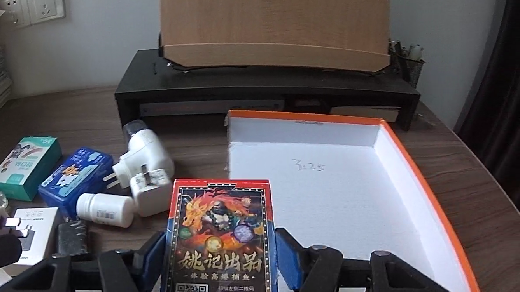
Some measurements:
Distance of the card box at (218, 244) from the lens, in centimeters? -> About 13.1cm.
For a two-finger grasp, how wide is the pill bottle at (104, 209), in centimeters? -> About 3.2cm.
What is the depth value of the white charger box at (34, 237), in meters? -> Maybe 0.244m.
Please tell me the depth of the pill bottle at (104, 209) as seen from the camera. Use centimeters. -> About 27.5cm.
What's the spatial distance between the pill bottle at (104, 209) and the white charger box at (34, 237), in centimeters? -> Straight line: 8.1cm.
